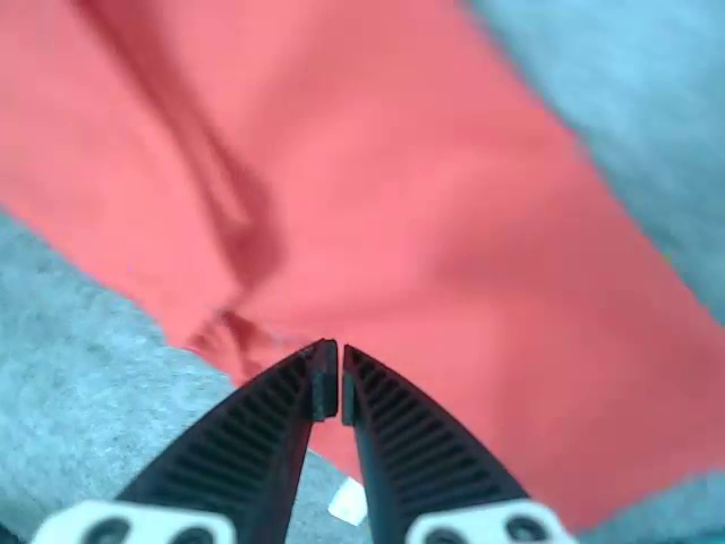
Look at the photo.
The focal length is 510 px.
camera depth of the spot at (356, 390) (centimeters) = 11
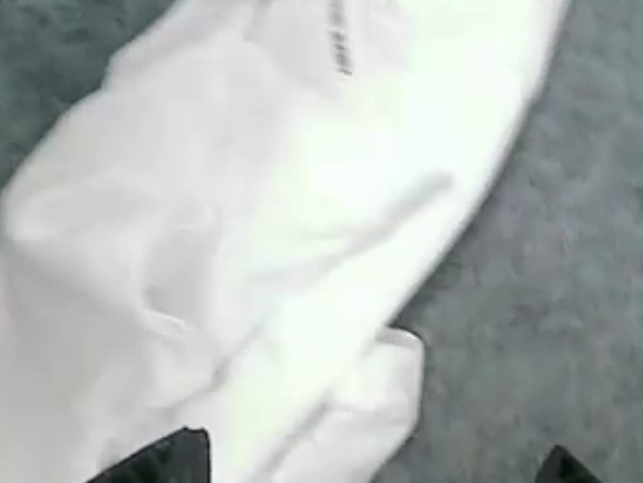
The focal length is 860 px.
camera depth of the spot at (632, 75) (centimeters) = 29
